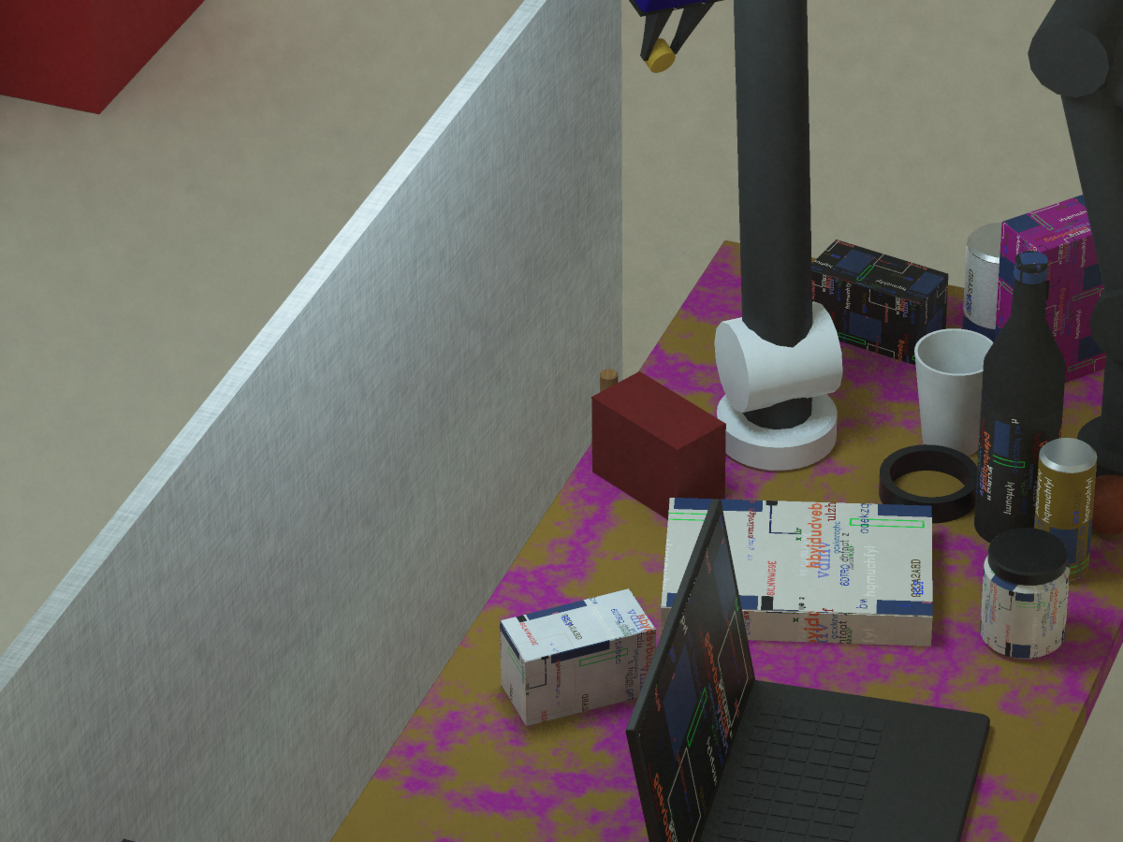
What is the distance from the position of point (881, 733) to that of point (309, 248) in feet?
6.81

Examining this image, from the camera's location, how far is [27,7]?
5803 mm

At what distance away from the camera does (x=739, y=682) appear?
3.68 meters

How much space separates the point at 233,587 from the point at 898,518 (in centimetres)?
68.1

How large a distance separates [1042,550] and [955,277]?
1797 millimetres

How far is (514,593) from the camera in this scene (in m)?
3.85

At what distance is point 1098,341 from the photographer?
3886 millimetres

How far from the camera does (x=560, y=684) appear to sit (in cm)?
368.2

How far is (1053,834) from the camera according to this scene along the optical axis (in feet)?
15.04

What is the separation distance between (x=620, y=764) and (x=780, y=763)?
0.463 ft

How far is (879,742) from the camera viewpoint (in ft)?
11.99

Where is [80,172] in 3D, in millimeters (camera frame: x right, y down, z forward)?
(-669, -345, 5742)

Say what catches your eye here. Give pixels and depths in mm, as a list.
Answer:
- can [1067,498]: 3797 mm
- box [657,443]: 3906 mm

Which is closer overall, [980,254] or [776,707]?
[776,707]

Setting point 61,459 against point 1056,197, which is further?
point 1056,197

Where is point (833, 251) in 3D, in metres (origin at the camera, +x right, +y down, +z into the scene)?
(0.275, -0.172, 4.187)

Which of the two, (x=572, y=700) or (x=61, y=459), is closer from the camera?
(x=572, y=700)

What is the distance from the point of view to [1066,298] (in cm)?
406.2
